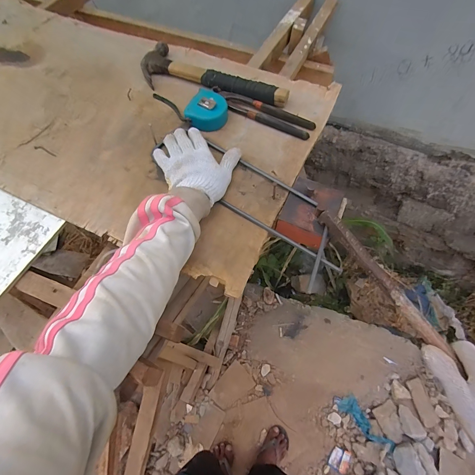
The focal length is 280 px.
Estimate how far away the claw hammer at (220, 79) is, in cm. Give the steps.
Opposite edges: (145, 54), (283, 106)
Actual span across the view ≈ 32.1 cm
Span in pixels = √((283 - 145)² + (106 - 54)²) = 147 px
Depth = focal length × actual span / span in pixels = 280 × 32.1 / 147 = 61.1 cm
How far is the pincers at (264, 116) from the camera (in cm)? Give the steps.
Opposite edges: (213, 88), (315, 129)
Actual span across the view ≈ 22.4 cm
Span in pixels = √((315 - 213)² + (129 - 88)²) = 110 px
Depth = focal length × actual span / span in pixels = 280 × 22.4 / 110 = 57.0 cm
